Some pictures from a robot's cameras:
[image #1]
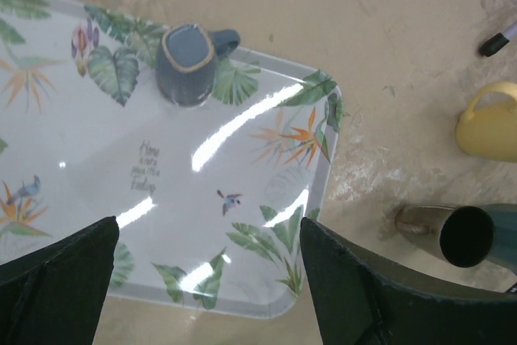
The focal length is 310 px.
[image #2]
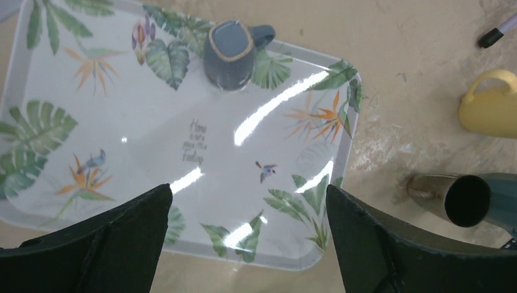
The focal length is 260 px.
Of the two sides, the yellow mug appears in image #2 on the right.
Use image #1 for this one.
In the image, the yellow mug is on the right.
